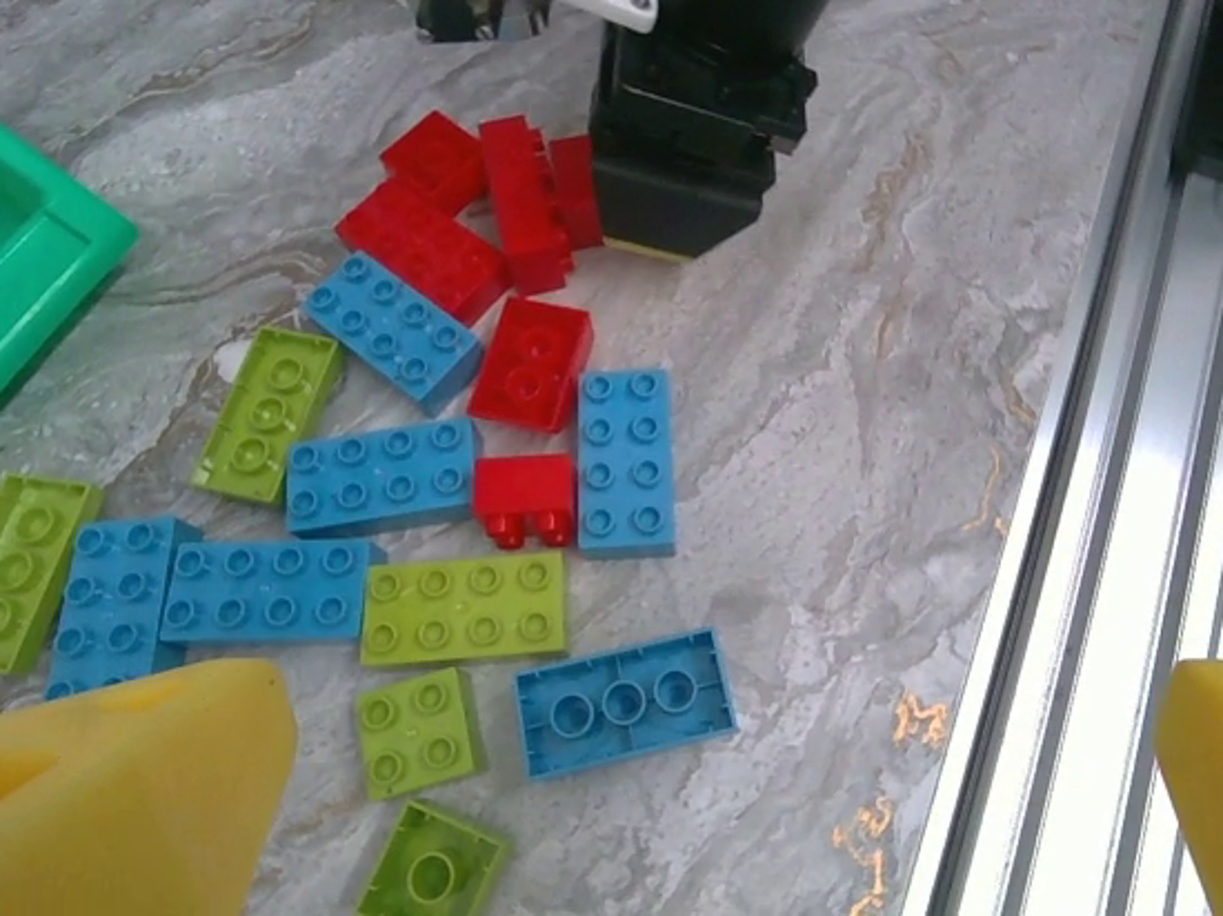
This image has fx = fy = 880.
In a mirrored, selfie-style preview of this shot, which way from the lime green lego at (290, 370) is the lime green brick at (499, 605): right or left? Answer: left
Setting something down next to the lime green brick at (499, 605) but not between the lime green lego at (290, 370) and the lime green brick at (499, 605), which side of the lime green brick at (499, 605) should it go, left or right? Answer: right
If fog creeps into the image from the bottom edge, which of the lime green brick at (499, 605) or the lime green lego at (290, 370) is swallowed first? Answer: the lime green brick
